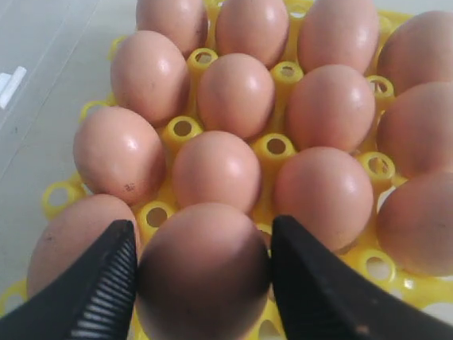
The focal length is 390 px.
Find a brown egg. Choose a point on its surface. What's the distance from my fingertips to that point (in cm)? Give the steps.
Where the fingertips would meet: at (202, 248), depth ≈ 12.0 cm
Brown egg: at (203, 280), depth ≈ 9.9 cm
Forward = object depth - fingertip depth = 9.9 - 12.0 = -2.1 cm
Right of the fingertips ≈ 0.0 cm
Down from the fingertips ≈ 0.2 cm
Total distance = √(forward² + right² + down²) = √((-2.1)² + 0.0² + 0.2²) = 2.1 cm
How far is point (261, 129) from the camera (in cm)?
19.7
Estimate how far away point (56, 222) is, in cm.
16.1
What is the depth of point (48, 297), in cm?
7.7
